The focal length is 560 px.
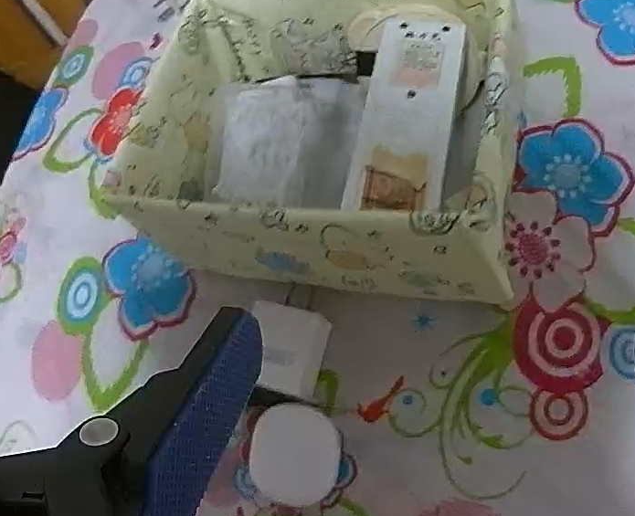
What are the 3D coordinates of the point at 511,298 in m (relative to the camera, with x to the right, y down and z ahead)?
(0.102, 0.023, 0.286)

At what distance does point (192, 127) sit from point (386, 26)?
13.2 centimetres

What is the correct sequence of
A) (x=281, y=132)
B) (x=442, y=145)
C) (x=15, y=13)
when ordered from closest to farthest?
(x=442, y=145) < (x=281, y=132) < (x=15, y=13)

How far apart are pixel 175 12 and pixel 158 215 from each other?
0.295 metres

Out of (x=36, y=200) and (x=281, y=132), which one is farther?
(x=36, y=200)

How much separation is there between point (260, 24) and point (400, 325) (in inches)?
7.88

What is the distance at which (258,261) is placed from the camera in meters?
0.290

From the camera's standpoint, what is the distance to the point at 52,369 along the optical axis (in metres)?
0.374

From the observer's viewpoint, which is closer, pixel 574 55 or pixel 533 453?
pixel 533 453

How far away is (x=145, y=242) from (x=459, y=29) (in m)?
0.251

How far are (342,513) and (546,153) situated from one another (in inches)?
9.30

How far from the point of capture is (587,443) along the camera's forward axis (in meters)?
0.246

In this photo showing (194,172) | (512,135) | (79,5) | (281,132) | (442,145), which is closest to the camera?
(442,145)

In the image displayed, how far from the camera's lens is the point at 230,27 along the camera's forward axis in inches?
13.52

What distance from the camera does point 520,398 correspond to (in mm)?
267

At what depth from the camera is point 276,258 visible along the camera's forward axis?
0.275 metres

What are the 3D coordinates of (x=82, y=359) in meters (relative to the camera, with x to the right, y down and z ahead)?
(-0.166, 0.074, 0.367)

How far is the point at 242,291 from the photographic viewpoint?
13.55 inches

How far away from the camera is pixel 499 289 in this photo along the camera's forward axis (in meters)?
0.254

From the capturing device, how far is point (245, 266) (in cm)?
30.8

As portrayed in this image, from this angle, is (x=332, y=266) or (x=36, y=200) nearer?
(x=332, y=266)

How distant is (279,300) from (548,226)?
161mm

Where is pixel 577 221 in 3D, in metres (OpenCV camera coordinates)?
(0.143, -0.018, 0.287)
